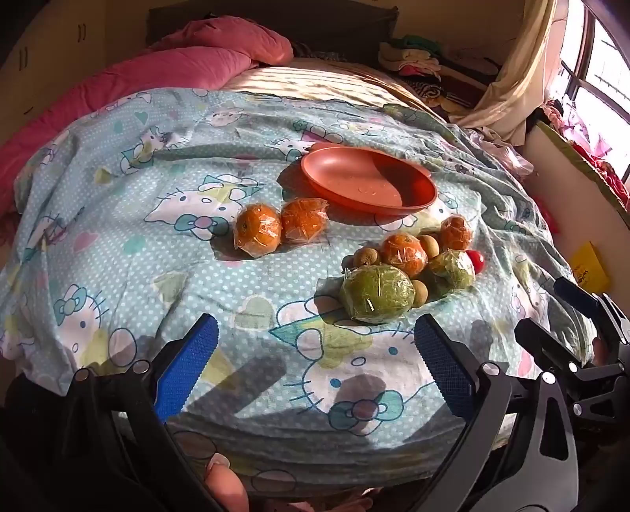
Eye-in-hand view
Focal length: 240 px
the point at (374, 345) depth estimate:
0.157 metres.
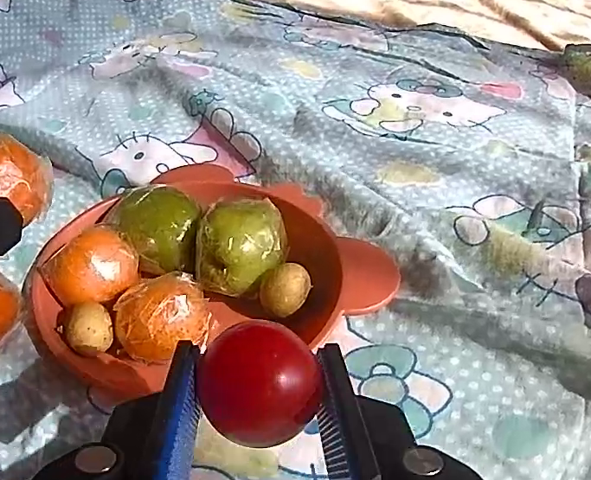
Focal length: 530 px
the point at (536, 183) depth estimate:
0.292 metres.
